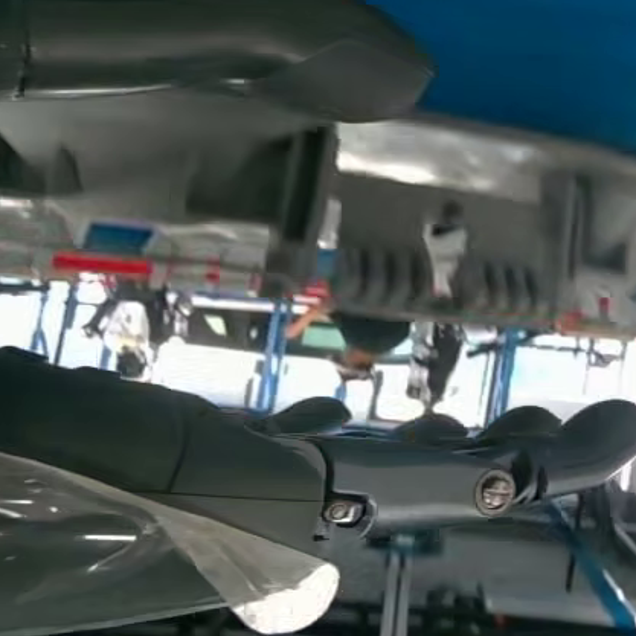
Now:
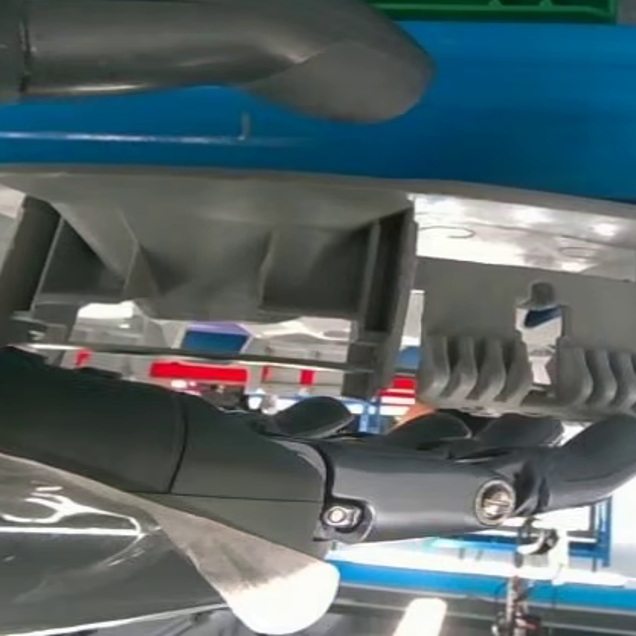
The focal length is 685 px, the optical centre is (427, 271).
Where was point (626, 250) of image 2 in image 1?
[531, 176]
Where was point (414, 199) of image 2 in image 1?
[343, 127]
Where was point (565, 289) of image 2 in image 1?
[471, 208]
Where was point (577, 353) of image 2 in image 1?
[477, 267]
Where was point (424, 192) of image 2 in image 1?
[352, 123]
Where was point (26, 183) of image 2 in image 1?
out of view
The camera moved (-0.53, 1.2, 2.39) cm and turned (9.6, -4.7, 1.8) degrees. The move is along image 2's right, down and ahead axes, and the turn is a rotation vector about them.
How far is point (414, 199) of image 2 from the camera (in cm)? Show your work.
In image 1: (343, 127)
Lens distortion: small
With the camera's turn undone = (343, 127) rotated by (-9.6, 4.7, -1.8) degrees = (398, 246)
Shift in y = 246 - 199 = 47 px
Pixels from centre = 246 - 271 = -25 px
Depth = (focal length * move down - pixels from centre * move ahead) / shift = (685 * 1.2 - (-25) * 2.39) / 47 = (822 - (-59.75)) / 47 = 881.75 / 47 = 18.8 cm
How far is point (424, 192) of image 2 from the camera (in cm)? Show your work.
In image 1: (352, 123)
Lens distortion: small
With the camera's turn undone = (352, 123) rotated by (-9.6, 4.7, -1.8) degrees = (407, 242)
Shift in y = 242 - 192 = 50 px
Pixels from centre = 242 - 271 = -29 px
Depth = (focal length * move down - pixels from centre * move ahead) / shift = (685 * 1.2 - (-29) * 2.39) / 50 = (822 - (-69.31)) / 50 = 891.31 / 50 = 17.8 cm
